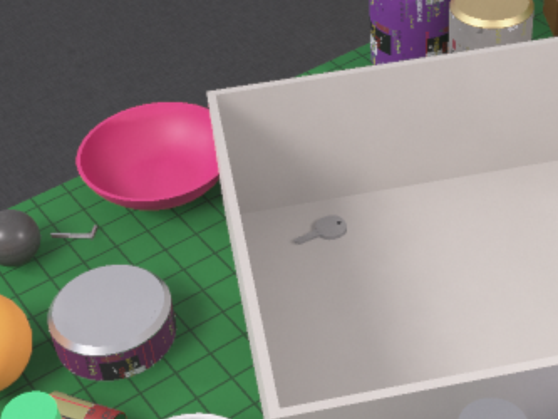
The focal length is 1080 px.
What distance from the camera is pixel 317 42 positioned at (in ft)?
7.621

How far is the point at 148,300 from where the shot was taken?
751 mm

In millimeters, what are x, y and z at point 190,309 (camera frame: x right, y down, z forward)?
(-64, 72, 791)

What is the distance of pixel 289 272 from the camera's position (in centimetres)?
80.6

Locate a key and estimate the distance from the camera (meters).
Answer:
(325, 230), 0.831 meters

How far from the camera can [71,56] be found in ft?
7.736

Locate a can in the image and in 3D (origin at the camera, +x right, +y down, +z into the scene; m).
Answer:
(113, 322), at (-0.112, 0.076, 0.739)

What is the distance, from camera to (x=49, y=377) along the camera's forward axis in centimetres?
75.3

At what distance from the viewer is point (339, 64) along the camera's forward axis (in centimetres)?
101.0

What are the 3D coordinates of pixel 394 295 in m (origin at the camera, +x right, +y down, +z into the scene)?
(0.084, 0.062, 0.779)

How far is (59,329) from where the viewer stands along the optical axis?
2.423 ft

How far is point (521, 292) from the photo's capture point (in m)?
0.771
